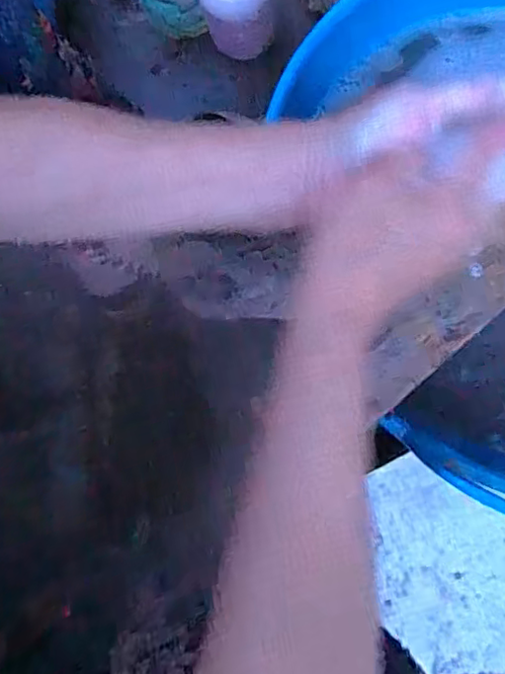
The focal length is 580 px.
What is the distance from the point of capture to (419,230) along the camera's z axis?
247 millimetres

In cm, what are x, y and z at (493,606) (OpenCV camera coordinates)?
(20.5, 20.8, 52.7)

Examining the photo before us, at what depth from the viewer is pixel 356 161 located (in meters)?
0.261

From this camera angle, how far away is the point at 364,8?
396mm

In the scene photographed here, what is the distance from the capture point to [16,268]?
38.2cm

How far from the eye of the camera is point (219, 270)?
349mm

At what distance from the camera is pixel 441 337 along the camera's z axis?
0.354m

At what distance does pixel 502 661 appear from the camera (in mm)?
524

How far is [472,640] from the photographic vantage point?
528mm

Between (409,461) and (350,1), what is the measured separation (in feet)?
1.273

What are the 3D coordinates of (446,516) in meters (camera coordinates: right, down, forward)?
(0.172, 0.141, 0.534)

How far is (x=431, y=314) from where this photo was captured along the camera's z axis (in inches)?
13.92

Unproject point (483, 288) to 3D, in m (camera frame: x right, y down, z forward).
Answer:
(0.153, -0.035, 0.366)
